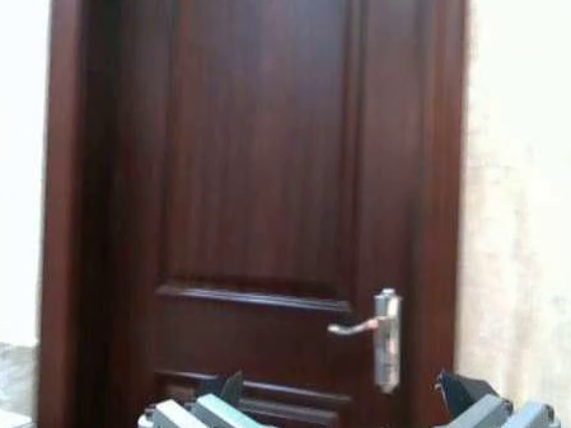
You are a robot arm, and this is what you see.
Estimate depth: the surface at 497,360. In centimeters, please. Close to 61.2 centimeters.
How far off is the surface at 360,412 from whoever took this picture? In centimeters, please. Close to 76.7 centimeters.
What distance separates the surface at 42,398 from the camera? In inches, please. I'd estimate 34.0 inches.
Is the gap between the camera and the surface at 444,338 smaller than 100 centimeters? yes
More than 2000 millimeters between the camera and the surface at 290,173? no
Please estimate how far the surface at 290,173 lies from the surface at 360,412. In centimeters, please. ~37.7 centimeters
